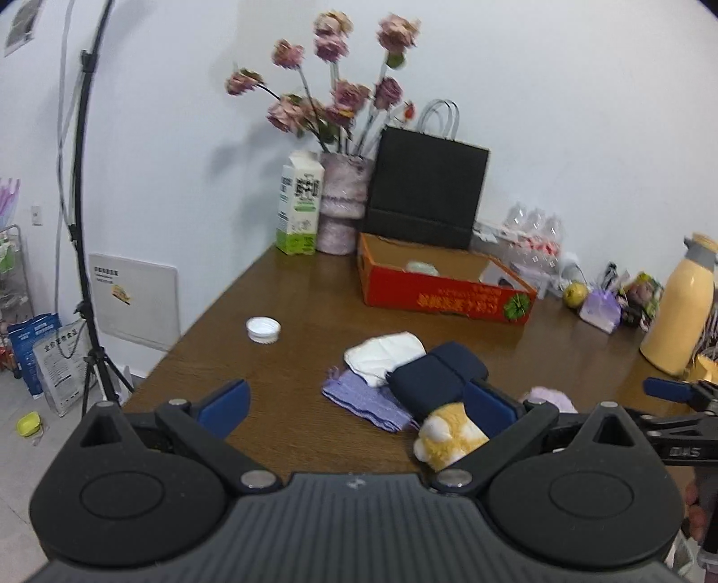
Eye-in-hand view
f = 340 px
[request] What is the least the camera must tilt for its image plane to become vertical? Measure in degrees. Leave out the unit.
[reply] 22
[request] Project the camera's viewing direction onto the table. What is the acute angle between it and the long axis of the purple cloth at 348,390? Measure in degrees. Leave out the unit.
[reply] 63
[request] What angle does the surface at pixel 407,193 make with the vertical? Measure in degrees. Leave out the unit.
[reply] 3
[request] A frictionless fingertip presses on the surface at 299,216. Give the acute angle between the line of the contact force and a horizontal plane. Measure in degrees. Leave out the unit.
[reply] 1
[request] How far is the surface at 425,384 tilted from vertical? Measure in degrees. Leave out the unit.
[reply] 78
